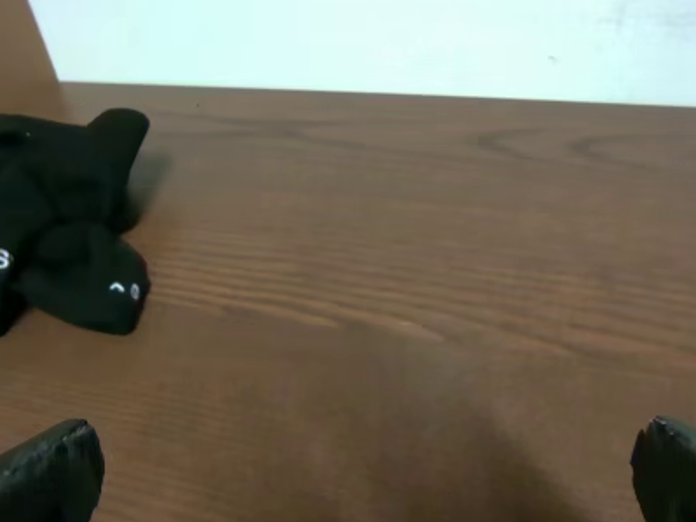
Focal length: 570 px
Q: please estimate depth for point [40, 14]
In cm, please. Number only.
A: 65.6
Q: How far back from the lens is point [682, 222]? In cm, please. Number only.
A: 40.0
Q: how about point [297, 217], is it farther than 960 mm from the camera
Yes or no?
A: No.
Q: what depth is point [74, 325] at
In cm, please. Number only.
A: 35.9
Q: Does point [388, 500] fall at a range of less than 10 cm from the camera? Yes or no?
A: No.
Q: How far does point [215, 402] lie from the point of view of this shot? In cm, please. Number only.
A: 30.5
